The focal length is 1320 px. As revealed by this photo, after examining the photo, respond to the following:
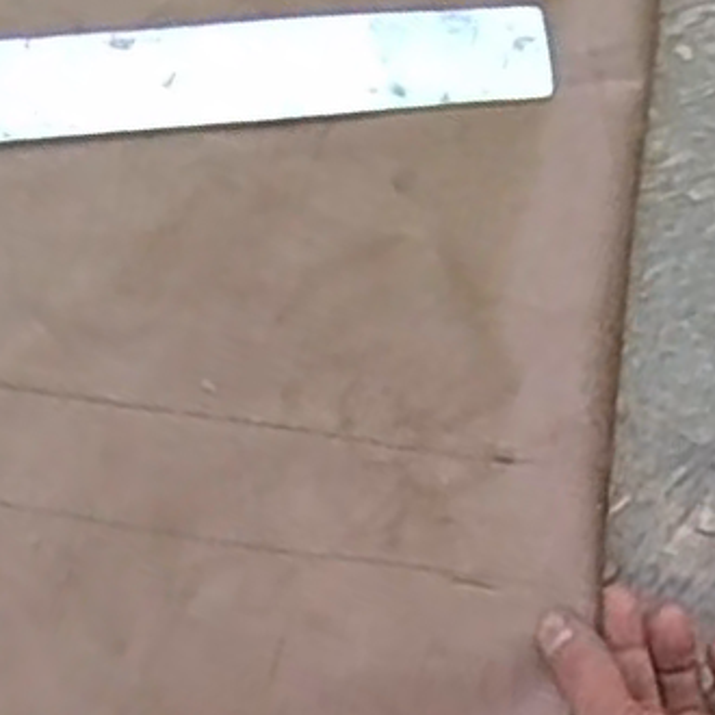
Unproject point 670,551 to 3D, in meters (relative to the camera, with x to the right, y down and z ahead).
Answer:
(0.128, 0.080, 0.560)

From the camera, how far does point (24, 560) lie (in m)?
0.541

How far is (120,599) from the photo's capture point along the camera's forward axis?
0.539 metres

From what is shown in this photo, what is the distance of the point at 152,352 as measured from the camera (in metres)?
0.569

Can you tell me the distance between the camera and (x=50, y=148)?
588 millimetres

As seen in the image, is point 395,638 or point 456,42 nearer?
point 395,638

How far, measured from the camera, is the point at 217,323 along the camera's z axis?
0.575 meters

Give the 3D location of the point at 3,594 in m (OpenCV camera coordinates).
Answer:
(-0.146, 0.098, 0.536)

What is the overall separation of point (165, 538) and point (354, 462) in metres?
0.085

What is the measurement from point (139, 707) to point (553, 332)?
0.758 feet

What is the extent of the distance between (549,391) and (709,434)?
0.074m

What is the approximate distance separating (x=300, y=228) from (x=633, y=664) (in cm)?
22.9

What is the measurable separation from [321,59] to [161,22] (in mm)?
77

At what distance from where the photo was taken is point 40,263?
0.574 m

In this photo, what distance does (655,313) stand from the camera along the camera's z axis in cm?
59.1

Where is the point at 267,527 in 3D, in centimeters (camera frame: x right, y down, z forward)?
(-3.8, 7.1, 54.8)

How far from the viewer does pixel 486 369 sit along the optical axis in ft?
1.862

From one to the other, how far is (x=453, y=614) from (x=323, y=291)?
0.491ft

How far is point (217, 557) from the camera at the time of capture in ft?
1.788
